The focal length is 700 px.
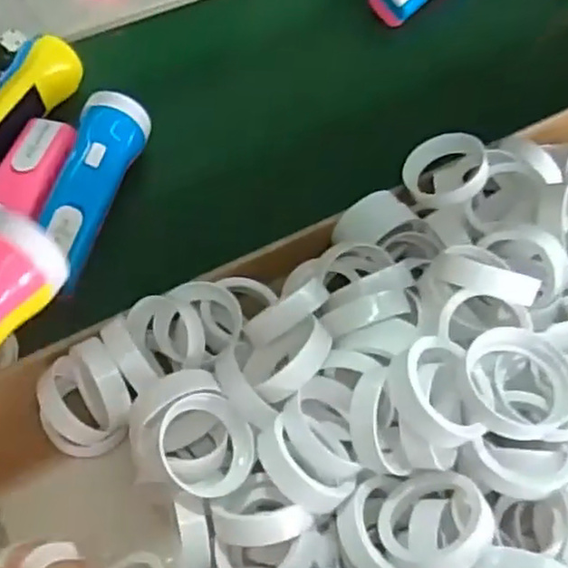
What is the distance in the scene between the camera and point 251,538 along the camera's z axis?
347mm

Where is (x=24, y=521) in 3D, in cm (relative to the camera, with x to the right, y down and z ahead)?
(-15.2, 13.9, 39.2)

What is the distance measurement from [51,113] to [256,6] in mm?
249

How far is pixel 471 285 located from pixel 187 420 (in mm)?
170

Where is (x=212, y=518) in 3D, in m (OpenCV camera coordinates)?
(-0.037, 0.120, 0.352)

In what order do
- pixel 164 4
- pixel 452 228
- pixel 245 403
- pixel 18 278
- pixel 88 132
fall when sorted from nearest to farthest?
pixel 18 278 < pixel 245 403 < pixel 452 228 < pixel 88 132 < pixel 164 4

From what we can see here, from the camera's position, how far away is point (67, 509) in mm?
403

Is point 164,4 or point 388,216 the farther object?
point 164,4

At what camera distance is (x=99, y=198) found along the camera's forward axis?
49.8 centimetres

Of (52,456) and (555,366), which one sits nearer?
(555,366)

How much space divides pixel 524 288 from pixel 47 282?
0.249m

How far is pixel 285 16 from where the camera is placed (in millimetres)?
700

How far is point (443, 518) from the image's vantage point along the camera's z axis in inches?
13.77

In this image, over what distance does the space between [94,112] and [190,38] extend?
0.651 feet

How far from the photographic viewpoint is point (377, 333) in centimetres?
38.2

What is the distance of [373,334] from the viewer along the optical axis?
0.382 m

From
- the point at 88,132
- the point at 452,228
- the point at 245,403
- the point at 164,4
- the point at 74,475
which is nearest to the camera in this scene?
the point at 245,403

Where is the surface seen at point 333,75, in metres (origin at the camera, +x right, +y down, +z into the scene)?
(0.047, -0.204, 0.706)

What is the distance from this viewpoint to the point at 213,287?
426 mm

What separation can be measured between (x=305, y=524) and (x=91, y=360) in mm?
145

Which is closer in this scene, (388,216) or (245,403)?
(245,403)

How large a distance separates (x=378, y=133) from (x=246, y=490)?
1.448ft

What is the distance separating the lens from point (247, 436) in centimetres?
37.2
